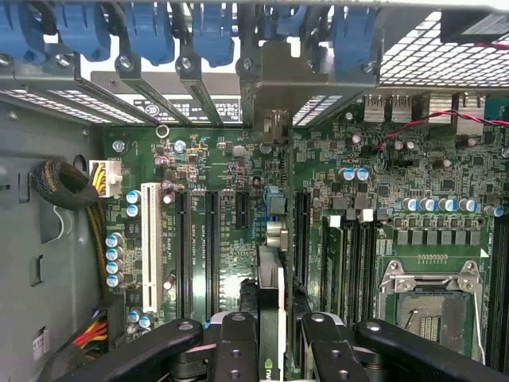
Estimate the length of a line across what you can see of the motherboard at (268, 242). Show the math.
Real span ≈ 27.2 cm
Edge pixels: (107, 255), (494, 225)
Span in the image = √((494 - 107)² + (255 - 225)²) = 388 px
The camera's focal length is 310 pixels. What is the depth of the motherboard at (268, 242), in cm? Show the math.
Depth = focal length × real span / span in the image = 310 × 27.2 / 388 = 21.7 cm
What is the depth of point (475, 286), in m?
0.223
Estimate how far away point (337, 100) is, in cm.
12.8
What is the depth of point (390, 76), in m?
0.162
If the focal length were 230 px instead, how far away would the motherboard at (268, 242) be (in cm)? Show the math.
Depth = focal length × real span / span in the image = 230 × 27.2 / 388 = 16.1 cm
